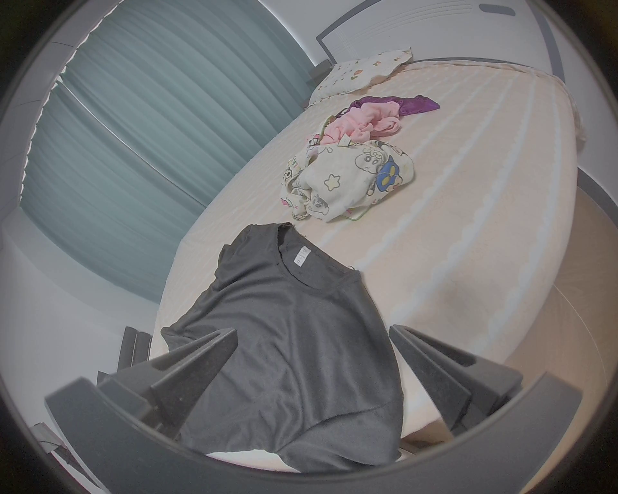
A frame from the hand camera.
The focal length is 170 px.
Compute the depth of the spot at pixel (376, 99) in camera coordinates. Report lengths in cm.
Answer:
33.9 cm
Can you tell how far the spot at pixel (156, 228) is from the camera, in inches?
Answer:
53.0 in
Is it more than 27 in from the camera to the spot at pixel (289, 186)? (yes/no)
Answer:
no
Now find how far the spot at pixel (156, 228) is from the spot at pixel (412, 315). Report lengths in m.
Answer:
2.076 m
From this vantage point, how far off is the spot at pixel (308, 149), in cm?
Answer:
25.5 cm
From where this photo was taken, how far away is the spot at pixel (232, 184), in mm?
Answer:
993 mm
